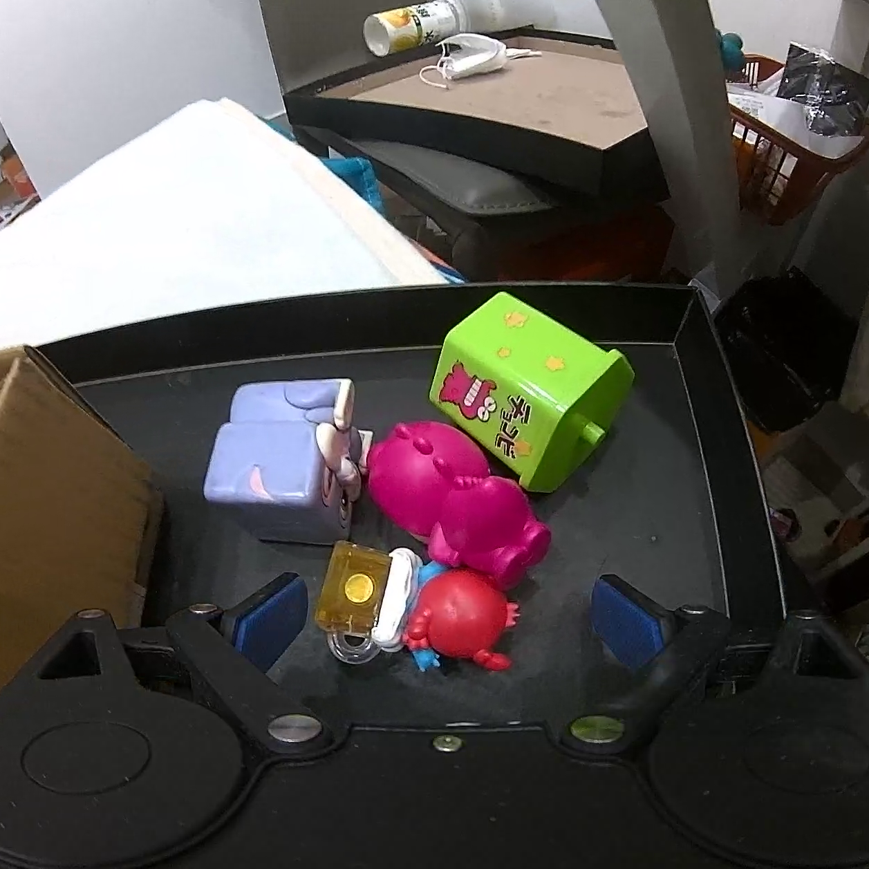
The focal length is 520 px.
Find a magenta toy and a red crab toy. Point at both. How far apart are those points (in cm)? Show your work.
Magenta toy: at (431, 478), depth ≈ 15.0 cm
Red crab toy: at (461, 612), depth ≈ 14.4 cm
Difference in the image plane ≈ 4.0 cm
Depth difference = 15.0 - 14.4 = 0.6 cm
Total distance = sqrt(difference in the image plane^2 + depth difference^2) = sqrt(4.0^2 + 0.6^2) = 4.0 cm
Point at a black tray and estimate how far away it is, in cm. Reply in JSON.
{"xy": [665, 510], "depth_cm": 17.8}
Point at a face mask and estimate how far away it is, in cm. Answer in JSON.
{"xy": [465, 54], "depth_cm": 47.9}
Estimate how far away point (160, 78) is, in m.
0.951
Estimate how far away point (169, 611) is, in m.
0.172
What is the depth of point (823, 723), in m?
0.047
